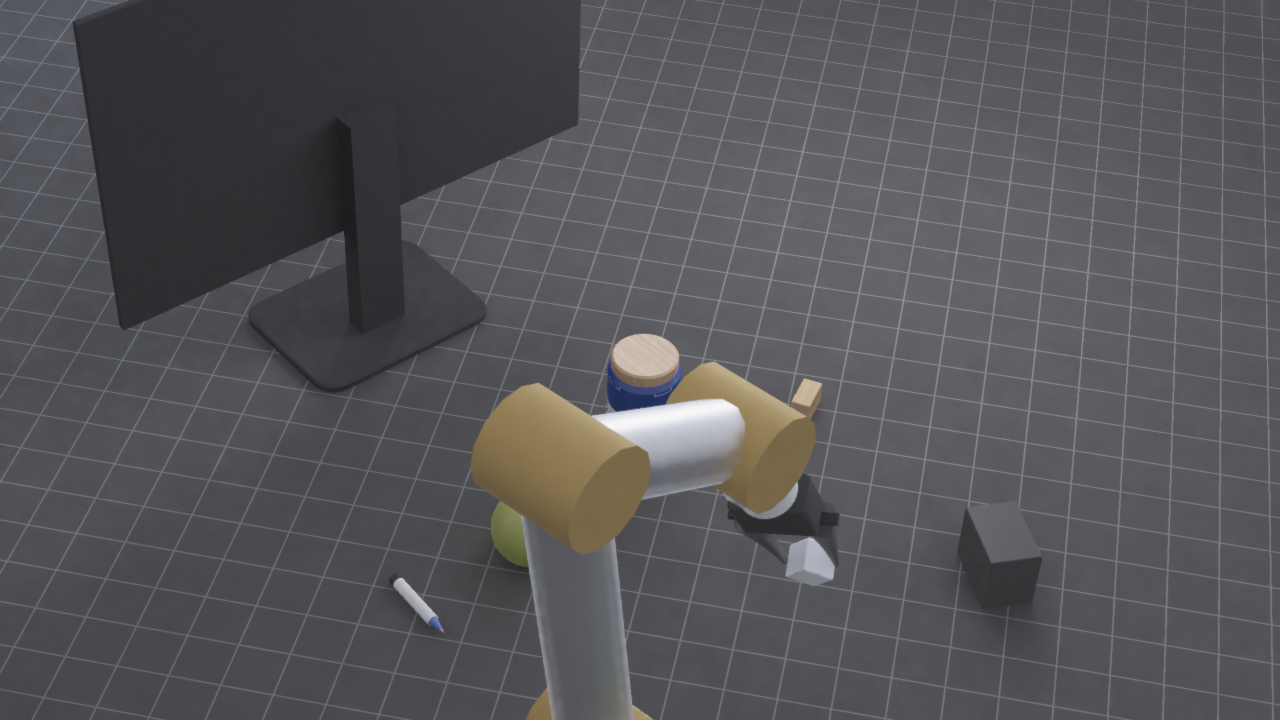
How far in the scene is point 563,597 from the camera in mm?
1636

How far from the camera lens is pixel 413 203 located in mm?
2585

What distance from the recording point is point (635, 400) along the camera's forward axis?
7.189 feet

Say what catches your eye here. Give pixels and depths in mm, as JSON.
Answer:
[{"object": "marker", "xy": [415, 601], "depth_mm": 2109}, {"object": "cube", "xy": [809, 563], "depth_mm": 1991}]

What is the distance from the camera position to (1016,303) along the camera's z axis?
2.490m

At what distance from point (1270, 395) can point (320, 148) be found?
1038mm

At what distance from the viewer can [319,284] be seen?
2.454 meters

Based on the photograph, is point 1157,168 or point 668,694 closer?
point 668,694

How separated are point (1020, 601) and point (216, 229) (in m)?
0.866

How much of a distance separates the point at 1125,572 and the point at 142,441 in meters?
0.994

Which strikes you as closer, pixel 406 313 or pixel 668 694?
pixel 668 694

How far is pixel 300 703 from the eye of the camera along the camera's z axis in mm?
2025

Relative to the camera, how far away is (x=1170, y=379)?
7.884ft

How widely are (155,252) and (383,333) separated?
310 millimetres

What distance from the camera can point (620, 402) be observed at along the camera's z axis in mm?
2203

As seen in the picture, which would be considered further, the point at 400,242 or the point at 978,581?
the point at 400,242

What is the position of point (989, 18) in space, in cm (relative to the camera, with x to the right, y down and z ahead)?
(45.8, -44.8, 292.7)

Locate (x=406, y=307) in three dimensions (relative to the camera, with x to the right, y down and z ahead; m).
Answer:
(-0.254, -0.057, 2.430)
